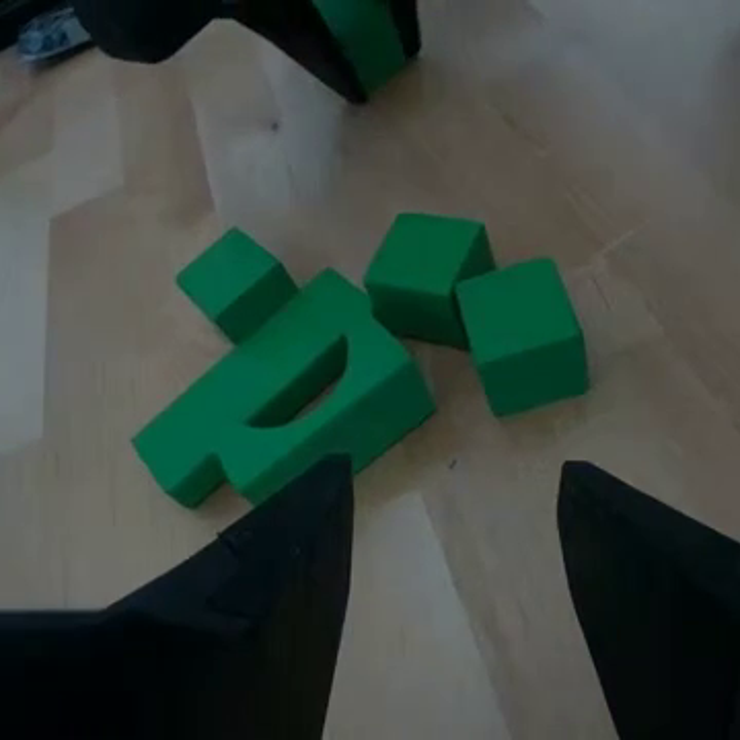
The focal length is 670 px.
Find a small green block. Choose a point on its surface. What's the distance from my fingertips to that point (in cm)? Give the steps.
Where the fingertips would meet: pixel (456, 486), depth ≈ 10.9 cm
Small green block: pixel (237, 284), depth ≈ 22.3 cm
Forward = object depth - fingertip depth = 22.3 - 10.9 = 11.4 cm
Right of the fingertips ≈ -6.2 cm
Down from the fingertips ≈ -4.8 cm
Total distance = √(forward² + right² + down²) = √(11.4² + (-6.2)² + (-4.8)²) = 13.8 cm
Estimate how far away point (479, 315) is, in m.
0.188
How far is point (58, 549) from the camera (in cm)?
22.3
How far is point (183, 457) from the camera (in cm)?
20.6
